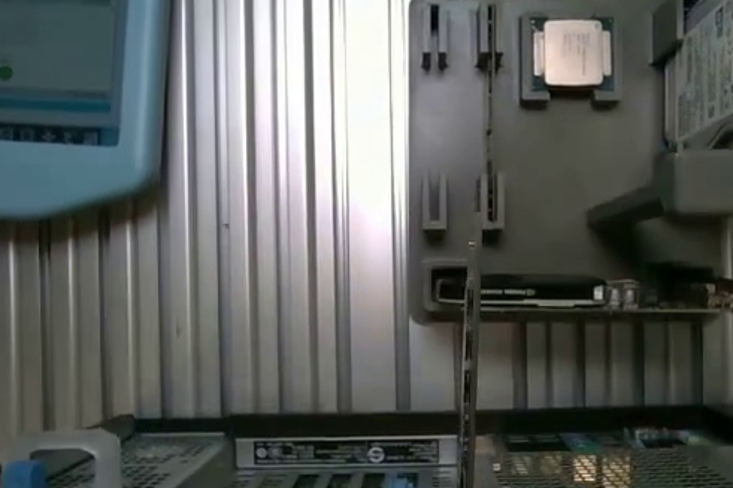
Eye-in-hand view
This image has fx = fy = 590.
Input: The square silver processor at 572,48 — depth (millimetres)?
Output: 373 millimetres.
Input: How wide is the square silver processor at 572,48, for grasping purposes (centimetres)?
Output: 4.9 centimetres.
